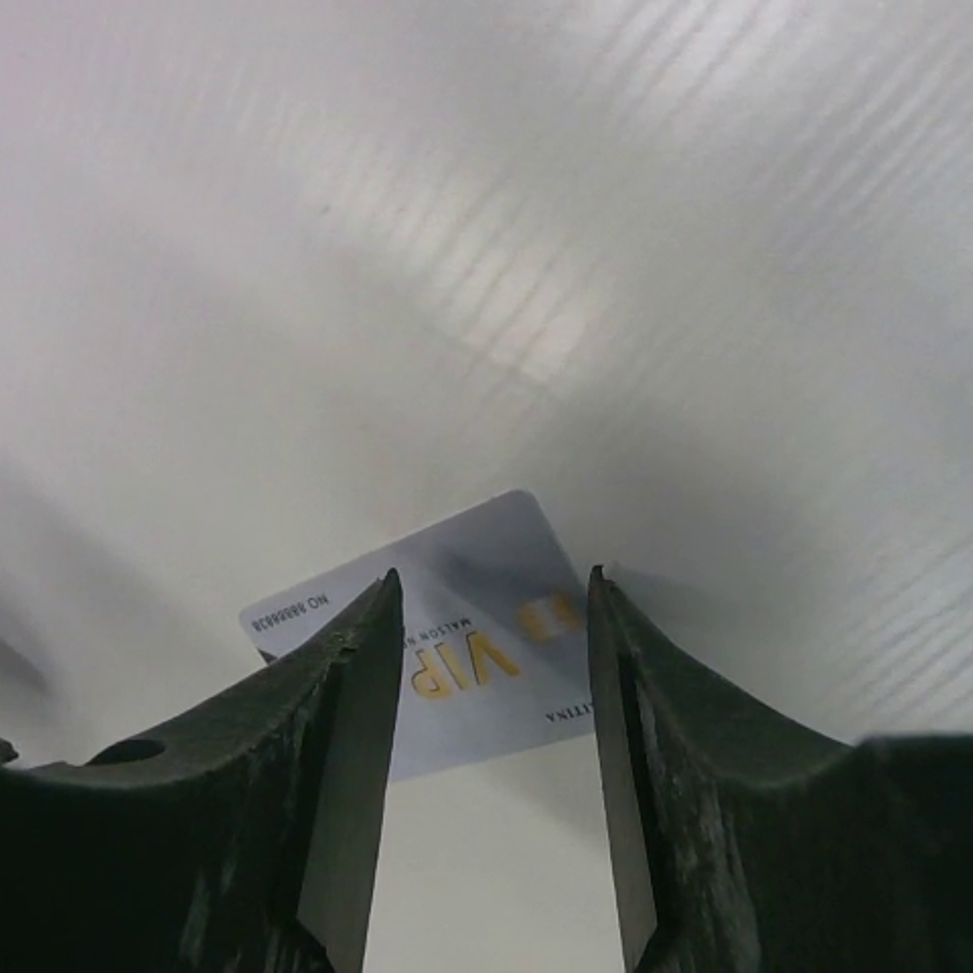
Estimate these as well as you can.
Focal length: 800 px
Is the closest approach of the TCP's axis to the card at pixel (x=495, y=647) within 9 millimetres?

no

